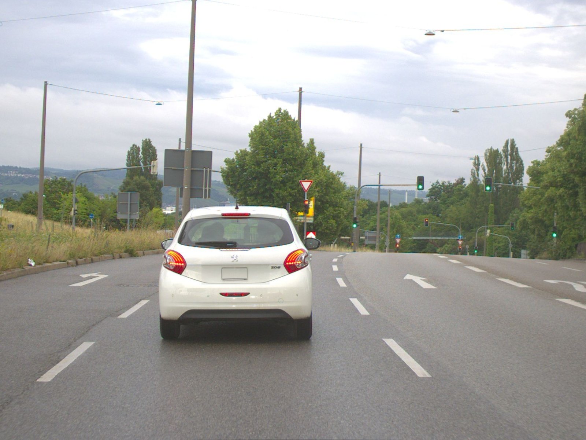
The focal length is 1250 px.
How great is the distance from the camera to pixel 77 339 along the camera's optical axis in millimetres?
13876

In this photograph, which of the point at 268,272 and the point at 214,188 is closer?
the point at 268,272

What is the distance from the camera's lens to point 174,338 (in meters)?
12.9

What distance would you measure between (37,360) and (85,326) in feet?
11.2

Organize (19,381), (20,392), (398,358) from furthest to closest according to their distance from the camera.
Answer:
(398,358) > (19,381) > (20,392)

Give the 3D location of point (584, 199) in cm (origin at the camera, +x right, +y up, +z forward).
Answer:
(1502, 104, 6473)

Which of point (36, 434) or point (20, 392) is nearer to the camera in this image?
point (36, 434)

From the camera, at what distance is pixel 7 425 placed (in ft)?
27.9

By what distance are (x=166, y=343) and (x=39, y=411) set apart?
3778 mm

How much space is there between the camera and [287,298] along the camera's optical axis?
499 inches

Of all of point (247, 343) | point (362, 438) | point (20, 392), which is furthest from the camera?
point (247, 343)

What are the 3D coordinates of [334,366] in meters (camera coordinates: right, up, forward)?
(0.40, -1.38, 11.97)

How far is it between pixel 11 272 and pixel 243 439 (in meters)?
17.1

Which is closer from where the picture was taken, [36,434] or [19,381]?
[36,434]

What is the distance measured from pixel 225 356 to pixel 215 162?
159ft

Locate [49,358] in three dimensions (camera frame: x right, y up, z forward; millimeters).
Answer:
(-2399, -1348, 12349)

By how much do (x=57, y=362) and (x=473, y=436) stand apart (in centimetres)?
503

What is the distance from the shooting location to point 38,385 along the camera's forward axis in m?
10.4

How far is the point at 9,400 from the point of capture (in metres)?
9.66

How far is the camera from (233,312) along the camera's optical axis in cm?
1263

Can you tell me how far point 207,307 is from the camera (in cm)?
1264

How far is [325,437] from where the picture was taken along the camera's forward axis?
8.31 metres

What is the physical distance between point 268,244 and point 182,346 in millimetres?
1435
